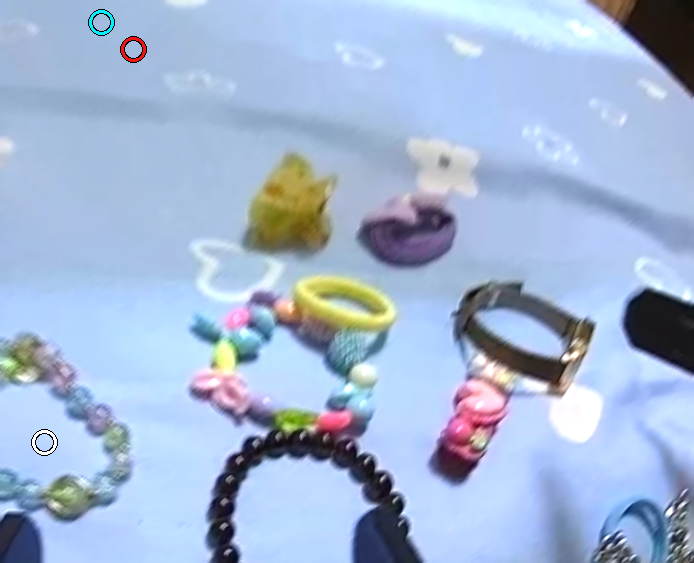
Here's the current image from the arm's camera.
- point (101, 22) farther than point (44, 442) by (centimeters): 20
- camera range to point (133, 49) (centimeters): 32
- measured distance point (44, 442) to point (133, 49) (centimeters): 26
